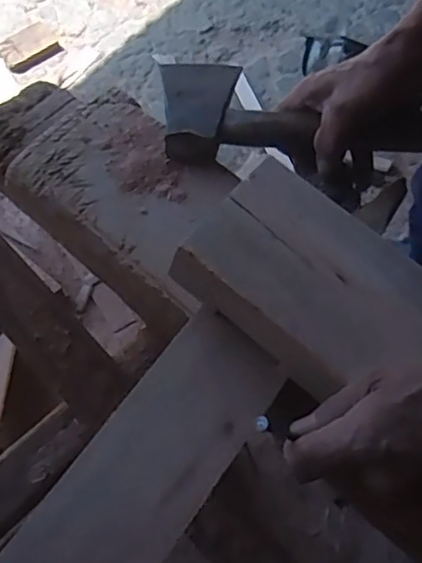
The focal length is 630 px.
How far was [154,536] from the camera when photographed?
1.323 ft

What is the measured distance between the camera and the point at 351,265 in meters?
0.447

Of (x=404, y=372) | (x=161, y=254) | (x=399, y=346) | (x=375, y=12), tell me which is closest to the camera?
(x=404, y=372)

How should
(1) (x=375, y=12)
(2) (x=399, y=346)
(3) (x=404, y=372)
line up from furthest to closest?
(1) (x=375, y=12) > (2) (x=399, y=346) > (3) (x=404, y=372)

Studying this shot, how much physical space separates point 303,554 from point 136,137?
32.97 inches

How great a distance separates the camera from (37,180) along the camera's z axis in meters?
0.531

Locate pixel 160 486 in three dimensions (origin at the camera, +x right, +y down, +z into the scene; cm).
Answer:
(-3.4, 13.1, 41.7)

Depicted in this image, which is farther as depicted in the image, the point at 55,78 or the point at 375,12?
the point at 375,12

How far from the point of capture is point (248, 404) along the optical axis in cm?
44.8

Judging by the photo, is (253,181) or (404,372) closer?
(404,372)

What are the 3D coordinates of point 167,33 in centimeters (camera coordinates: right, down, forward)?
(-11.2, -63.3, 154.2)

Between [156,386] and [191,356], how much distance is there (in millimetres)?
33

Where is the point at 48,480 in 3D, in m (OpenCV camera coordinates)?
(-0.140, 0.168, 0.542)

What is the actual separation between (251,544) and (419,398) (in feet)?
0.956

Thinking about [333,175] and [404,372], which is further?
[333,175]

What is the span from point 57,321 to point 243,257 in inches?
8.36

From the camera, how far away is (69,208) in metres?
0.522

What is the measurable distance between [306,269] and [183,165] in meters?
0.172

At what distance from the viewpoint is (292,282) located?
16.87 inches

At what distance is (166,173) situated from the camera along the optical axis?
1.780 feet

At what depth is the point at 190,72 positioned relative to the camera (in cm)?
58.2

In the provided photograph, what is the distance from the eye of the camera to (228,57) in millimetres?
1534

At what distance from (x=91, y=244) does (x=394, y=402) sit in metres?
0.274
